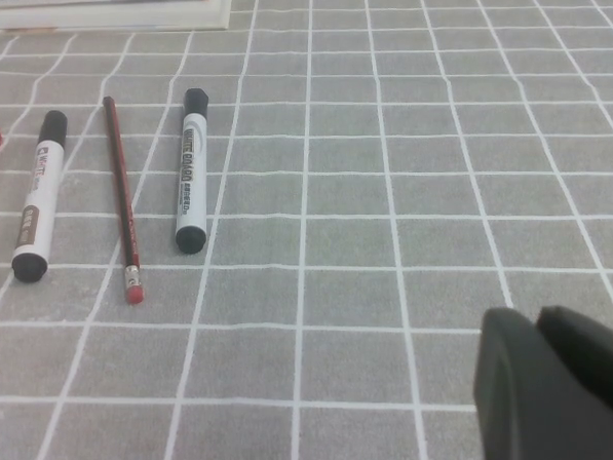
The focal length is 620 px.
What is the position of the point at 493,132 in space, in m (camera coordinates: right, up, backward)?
(0.115, 0.060, -0.390)

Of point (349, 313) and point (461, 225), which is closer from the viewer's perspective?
point (349, 313)

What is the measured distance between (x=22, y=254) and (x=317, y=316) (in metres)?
0.14

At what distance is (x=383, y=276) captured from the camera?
0.979 ft

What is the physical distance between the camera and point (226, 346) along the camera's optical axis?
0.879 feet

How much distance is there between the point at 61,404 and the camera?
24.8 cm

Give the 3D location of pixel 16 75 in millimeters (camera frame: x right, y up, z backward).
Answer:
(-213, 114, -457)

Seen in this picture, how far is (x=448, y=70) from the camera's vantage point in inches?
17.72

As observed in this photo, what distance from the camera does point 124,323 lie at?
0.914ft

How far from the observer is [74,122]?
1.336 ft

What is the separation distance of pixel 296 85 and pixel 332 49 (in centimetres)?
6.0

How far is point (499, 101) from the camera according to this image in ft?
1.37

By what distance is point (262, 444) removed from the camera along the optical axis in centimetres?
23.4

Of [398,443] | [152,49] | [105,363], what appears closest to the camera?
[398,443]

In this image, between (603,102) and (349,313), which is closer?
(349,313)

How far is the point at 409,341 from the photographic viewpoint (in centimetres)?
26.9

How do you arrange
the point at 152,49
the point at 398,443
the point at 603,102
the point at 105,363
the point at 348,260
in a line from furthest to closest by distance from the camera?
1. the point at 152,49
2. the point at 603,102
3. the point at 348,260
4. the point at 105,363
5. the point at 398,443

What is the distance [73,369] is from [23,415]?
26mm

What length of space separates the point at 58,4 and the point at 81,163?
201mm

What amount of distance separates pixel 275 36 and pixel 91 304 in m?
0.29

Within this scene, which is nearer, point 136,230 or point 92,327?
point 92,327

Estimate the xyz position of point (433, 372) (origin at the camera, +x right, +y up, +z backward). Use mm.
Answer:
(52, -59, -257)

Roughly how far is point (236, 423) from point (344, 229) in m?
0.12
